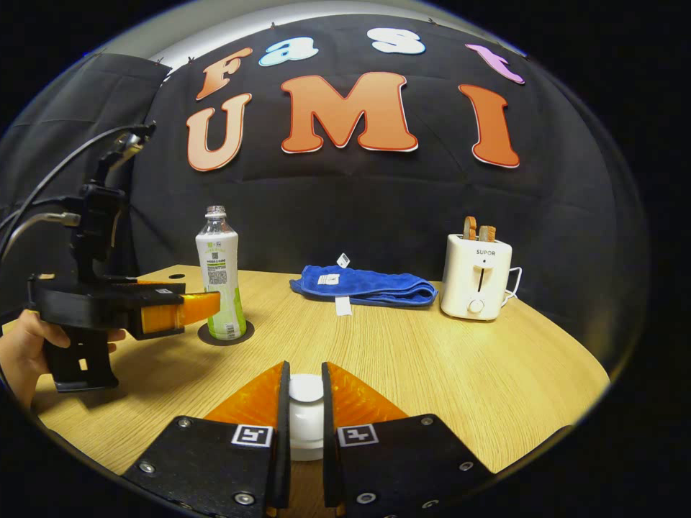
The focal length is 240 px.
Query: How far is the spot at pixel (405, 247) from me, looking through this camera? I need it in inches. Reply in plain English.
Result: 21.9 in or so.
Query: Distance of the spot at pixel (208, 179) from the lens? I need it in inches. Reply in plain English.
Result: Somewhere near 23.5 in.
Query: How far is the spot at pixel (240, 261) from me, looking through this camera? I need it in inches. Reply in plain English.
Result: Roughly 25.5 in from the viewpoint.
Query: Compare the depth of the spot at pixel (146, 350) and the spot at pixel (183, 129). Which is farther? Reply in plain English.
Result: The spot at pixel (183, 129), by depth.
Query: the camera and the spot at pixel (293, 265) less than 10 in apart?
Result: No
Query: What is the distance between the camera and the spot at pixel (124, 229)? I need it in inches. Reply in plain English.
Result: 24.6 in, roughly.
